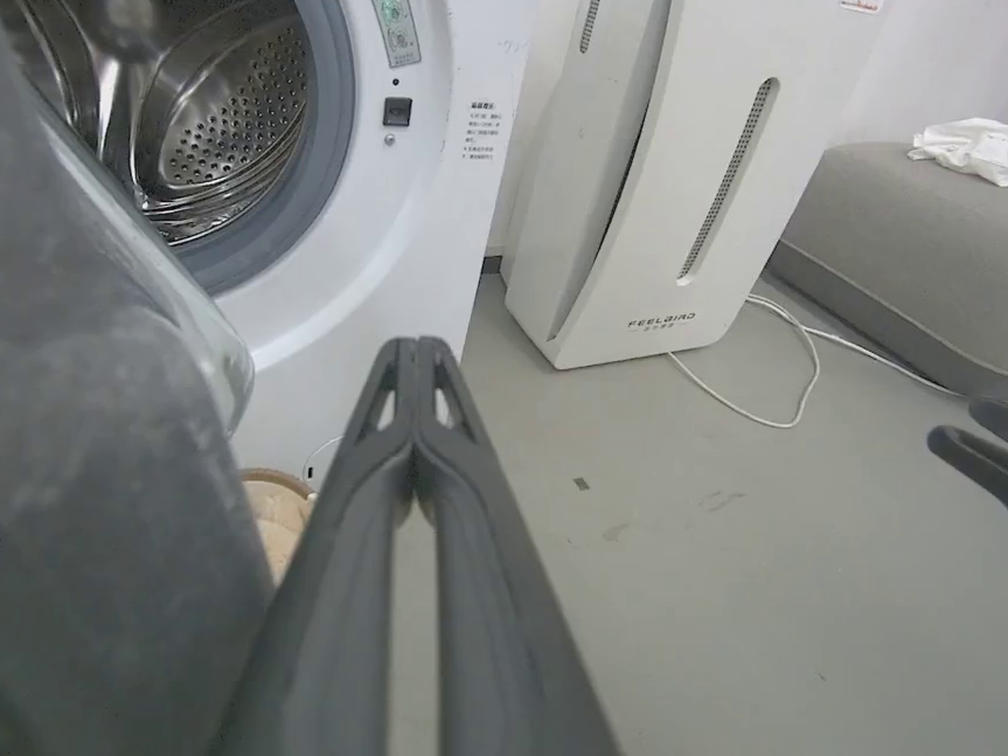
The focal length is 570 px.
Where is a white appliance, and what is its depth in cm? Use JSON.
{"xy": [736, 0], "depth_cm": 64.5}
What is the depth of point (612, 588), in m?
0.664
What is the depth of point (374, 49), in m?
0.416
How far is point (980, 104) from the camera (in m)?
1.364
